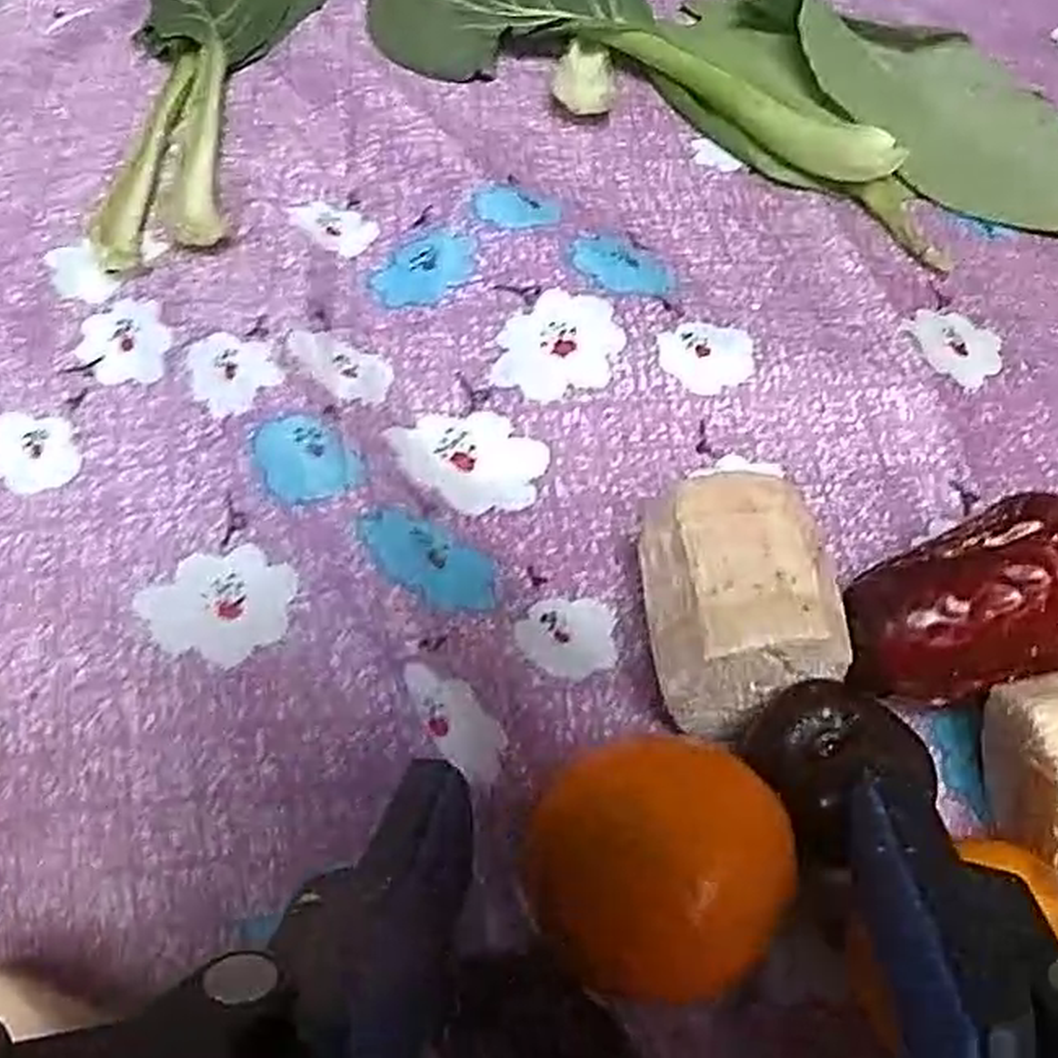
1. Which 3D move takes the orange at (661, 847) to the pale cut cylinder at (733, 560), stated as camera left/right, up/down and forward/back distances?
A. right by 0.4 inches; up by 1.3 inches; forward by 1.1 inches
B. right by 0.4 inches; down by 1.3 inches; forward by 1.1 inches
A.
2. In terms of width, is the orange at (661, 847) larger than 0.72 inches?
A. No
B. Yes
B.
3. From this view, does the pale cut cylinder appear wider than 2 inches?
A. No
B. Yes
A.
